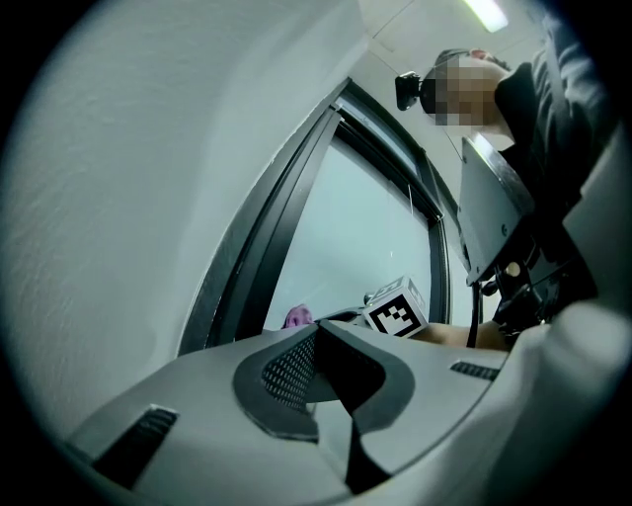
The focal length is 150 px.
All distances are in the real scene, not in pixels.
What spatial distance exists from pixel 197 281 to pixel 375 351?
209mm

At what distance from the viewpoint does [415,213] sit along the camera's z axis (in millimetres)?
728

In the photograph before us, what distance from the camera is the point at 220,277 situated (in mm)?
179

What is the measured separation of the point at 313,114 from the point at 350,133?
18.9 centimetres

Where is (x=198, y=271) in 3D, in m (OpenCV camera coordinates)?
(-0.154, 0.024, 0.164)

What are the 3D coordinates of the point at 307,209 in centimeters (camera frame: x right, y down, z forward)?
(-2.6, -11.6, 38.6)

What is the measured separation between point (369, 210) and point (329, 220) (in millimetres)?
203

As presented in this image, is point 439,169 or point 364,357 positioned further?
point 439,169

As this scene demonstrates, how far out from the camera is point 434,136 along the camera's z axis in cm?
97.2

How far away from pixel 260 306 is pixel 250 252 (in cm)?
8.2

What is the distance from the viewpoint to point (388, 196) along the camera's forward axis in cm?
61.7

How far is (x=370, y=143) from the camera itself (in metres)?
0.522

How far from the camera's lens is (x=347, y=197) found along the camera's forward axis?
473 mm

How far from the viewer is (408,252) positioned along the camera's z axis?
59.9 centimetres

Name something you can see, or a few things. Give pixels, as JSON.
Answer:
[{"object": "grey panel", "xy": [489, 212]}, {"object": "cloth", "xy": [297, 317]}]

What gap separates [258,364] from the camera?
2.18 inches

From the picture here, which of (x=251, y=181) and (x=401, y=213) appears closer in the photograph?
(x=251, y=181)

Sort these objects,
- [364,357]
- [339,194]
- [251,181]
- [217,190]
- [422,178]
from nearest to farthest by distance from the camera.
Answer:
1. [364,357]
2. [217,190]
3. [251,181]
4. [339,194]
5. [422,178]
